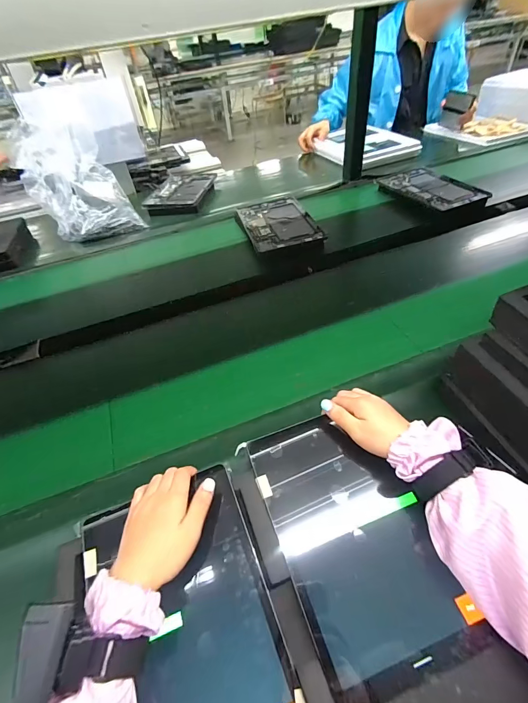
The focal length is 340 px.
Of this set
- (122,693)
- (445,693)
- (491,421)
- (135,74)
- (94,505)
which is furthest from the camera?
(135,74)

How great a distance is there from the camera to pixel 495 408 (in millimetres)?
406

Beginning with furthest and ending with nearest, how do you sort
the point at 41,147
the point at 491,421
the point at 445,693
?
the point at 41,147 → the point at 491,421 → the point at 445,693

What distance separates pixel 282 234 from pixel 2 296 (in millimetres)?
679

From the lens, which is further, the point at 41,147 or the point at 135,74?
the point at 135,74

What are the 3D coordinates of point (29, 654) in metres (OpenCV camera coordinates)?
(-0.161, 0.209, 0.233)

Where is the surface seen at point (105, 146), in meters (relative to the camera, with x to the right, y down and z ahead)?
(-0.494, -0.638, 1.057)

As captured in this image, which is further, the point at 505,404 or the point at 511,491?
the point at 505,404

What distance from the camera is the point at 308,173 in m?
1.333

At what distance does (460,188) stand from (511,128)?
1.992 feet

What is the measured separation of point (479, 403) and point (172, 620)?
16.43 inches

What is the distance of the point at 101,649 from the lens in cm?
25.4

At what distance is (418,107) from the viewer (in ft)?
4.424

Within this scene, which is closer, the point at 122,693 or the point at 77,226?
the point at 122,693

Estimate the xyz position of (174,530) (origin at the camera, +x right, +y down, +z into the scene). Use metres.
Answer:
(-0.084, 0.169, 0.319)

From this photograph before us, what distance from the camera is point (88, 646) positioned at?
249 millimetres

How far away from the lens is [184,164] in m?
1.267

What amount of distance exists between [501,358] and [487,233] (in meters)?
0.705

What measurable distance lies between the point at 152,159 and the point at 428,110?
110.6 cm

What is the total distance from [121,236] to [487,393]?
3.009 ft

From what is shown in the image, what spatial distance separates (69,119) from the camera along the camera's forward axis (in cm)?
97.2

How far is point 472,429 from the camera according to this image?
17.86 inches

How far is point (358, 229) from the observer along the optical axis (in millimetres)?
1094
